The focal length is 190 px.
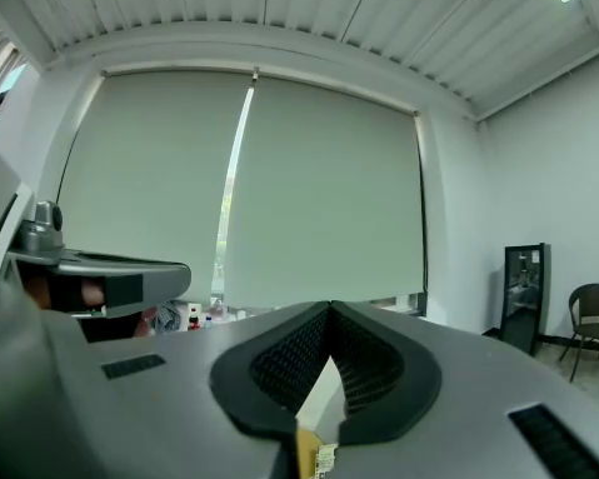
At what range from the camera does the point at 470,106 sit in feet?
4.71

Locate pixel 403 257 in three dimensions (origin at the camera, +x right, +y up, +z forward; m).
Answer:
(0.926, -0.181, 1.554)

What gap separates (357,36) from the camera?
3.494ft

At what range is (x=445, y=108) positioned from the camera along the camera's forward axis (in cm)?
144.8

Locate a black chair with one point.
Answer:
(594, 323)

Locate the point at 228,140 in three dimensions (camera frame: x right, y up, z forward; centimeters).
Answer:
(-57.2, 74.3, 131.3)

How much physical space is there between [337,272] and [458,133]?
2081 millimetres

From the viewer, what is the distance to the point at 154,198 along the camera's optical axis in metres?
1.23

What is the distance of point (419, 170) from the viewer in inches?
63.03

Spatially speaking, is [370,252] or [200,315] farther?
[370,252]

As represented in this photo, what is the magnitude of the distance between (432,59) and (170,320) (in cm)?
315.3

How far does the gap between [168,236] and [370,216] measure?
1.57 m

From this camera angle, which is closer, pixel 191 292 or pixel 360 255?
pixel 191 292

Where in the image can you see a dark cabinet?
(523, 292)

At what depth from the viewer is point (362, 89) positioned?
1.41 meters

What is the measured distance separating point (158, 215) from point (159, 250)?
248 mm

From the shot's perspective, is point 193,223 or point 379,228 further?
point 379,228

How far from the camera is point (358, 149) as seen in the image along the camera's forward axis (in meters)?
1.49

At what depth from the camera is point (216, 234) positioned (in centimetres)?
130.4
